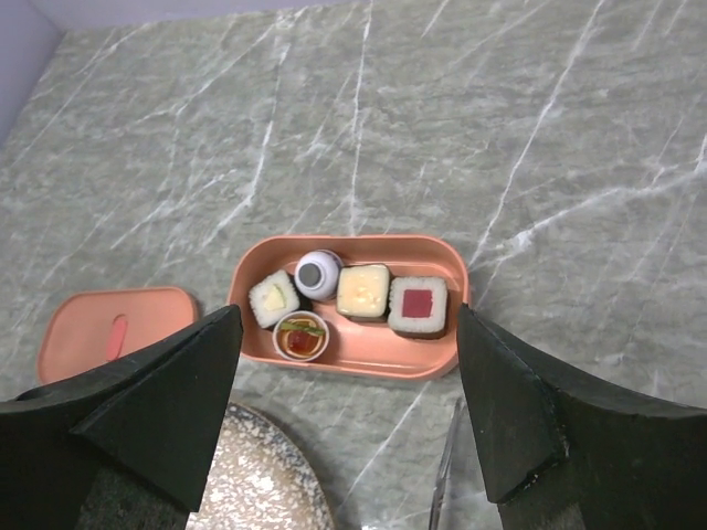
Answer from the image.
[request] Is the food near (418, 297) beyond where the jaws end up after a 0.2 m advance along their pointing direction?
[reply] no
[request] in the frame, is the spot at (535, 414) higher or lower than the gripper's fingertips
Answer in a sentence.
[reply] The spot at (535, 414) is lower in the frame.
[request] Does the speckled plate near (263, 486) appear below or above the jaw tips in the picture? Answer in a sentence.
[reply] The speckled plate near (263, 486) appears below the jaw tips in the picture.
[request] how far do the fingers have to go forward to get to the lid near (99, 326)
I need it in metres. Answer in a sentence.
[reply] Depth-wise, along the approach, the lid near (99, 326) lies in front of the fingers by 0.146 m.
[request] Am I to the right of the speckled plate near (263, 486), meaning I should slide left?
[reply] yes
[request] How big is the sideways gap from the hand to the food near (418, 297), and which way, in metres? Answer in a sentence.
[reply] Measured sideways from the fingers, the position of the food near (418, 297) is 0.045 m to the right.
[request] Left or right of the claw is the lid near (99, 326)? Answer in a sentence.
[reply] To bring the tool in line with the lid near (99, 326), nudge it left.
